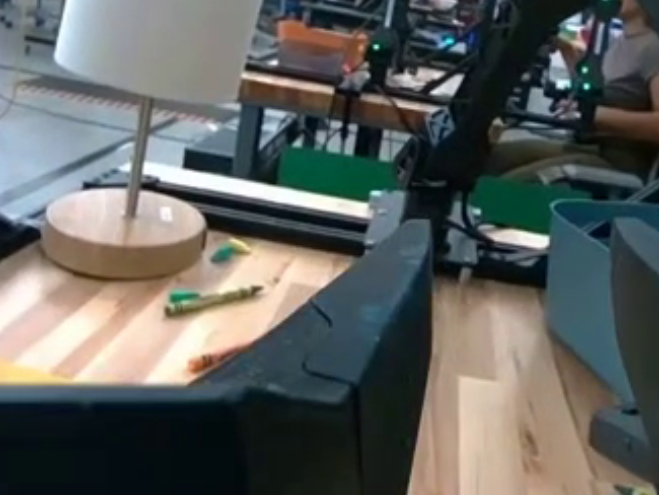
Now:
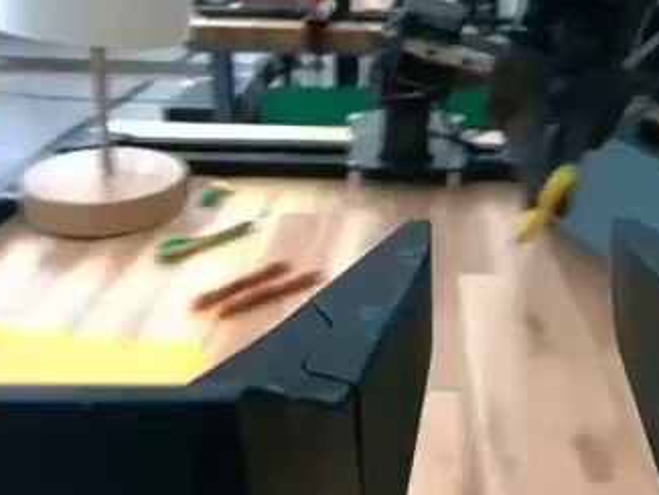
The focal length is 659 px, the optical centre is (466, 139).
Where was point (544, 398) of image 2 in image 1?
out of view
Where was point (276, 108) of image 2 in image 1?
[296, 168]
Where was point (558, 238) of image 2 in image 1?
[563, 354]
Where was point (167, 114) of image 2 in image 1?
[185, 156]
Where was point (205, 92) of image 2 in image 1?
[229, 141]
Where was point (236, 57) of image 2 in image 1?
[266, 112]
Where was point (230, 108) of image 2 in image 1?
[251, 162]
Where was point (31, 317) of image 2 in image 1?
[30, 353]
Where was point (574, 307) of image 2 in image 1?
[574, 430]
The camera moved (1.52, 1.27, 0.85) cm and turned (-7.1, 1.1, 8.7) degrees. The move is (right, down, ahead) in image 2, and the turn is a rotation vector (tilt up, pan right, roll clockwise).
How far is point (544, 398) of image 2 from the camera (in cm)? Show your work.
In image 1: out of view, so can't triangulate
Depth: about 40.6 cm
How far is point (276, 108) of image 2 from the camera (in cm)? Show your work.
In image 1: (296, 168)
Lens distortion: small
Corrected for the turn = (296, 168) rotated by (7.1, -1.1, -8.7) degrees = (283, 113)
Disparity in x = 283 - 276 = 7 px, too small to triangulate
Depth: about 162.6 cm
